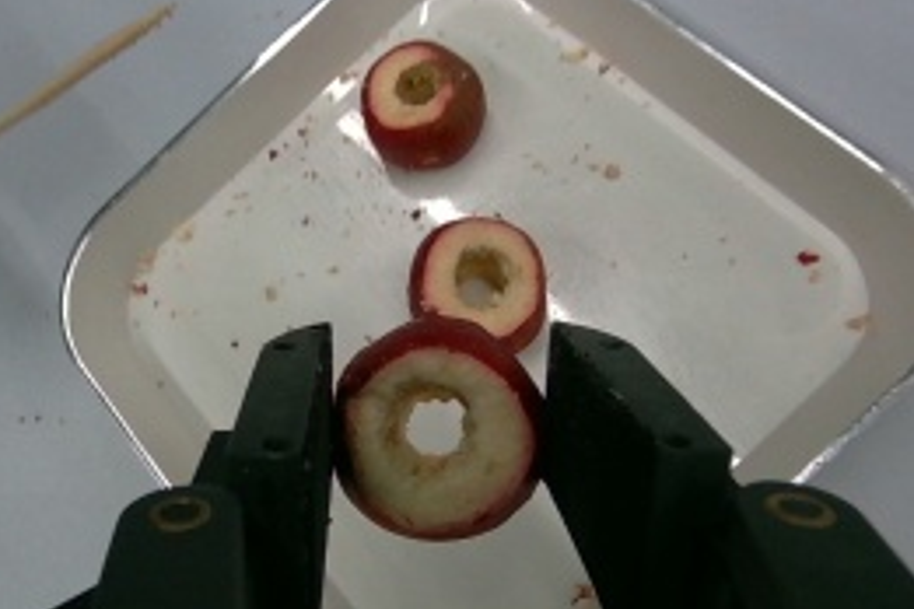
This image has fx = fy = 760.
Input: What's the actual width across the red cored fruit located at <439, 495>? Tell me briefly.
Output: Roughly 0.9 in.
